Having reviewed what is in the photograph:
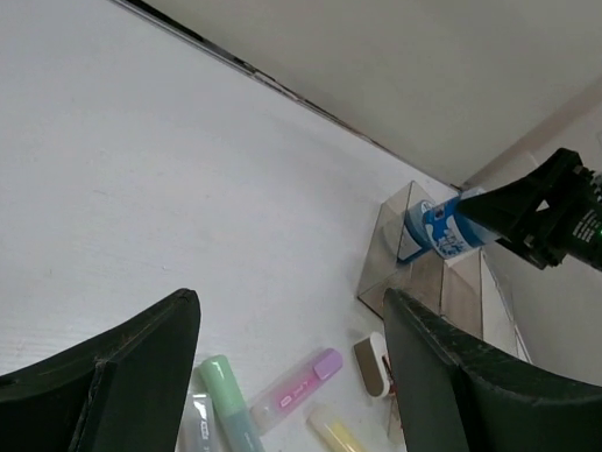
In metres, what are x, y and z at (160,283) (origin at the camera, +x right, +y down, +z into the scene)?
(-0.114, 0.047, 0.369)

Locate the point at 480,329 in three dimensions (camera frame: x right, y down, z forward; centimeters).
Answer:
(27.7, 15.9, 69.0)

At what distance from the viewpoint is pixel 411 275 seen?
638 millimetres

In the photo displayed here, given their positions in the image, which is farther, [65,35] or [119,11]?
[119,11]

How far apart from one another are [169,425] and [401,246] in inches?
20.70

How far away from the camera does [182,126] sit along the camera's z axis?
0.493 m

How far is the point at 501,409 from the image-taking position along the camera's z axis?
5.9 centimetres

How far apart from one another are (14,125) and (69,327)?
17.3cm

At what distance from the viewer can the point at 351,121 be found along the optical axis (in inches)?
31.58

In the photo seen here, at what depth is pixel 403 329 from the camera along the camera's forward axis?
0.119 m

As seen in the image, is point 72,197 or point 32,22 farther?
point 32,22

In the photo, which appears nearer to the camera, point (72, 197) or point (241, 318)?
point (72, 197)

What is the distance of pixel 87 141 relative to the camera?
400 millimetres

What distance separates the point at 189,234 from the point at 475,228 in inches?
12.57

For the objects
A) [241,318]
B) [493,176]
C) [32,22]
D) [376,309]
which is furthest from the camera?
[493,176]

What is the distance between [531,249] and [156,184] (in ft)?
1.219

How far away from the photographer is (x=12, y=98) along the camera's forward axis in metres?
0.374

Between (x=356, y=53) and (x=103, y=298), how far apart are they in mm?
531

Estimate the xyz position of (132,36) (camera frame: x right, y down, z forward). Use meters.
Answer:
(-0.190, -0.213, 0.523)

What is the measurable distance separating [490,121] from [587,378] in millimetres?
483

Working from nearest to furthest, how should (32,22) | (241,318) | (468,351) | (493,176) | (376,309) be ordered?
(468,351) → (241,318) → (32,22) → (376,309) → (493,176)

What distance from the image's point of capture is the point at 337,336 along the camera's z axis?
1.557 feet

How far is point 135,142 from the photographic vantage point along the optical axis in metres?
0.437
